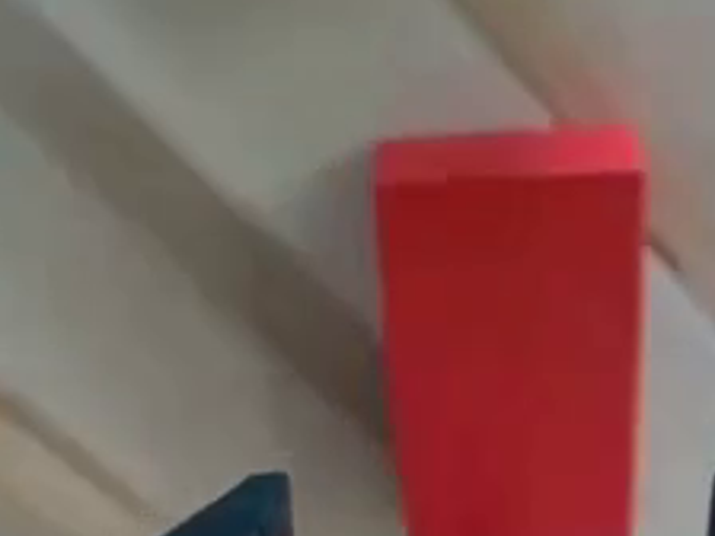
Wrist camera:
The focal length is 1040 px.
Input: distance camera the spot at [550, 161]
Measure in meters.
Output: 0.117 meters
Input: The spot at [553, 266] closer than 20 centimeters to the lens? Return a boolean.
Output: True
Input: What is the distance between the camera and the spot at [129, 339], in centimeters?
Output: 14.7 centimeters
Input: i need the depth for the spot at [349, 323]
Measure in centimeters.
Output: 14.4 centimeters
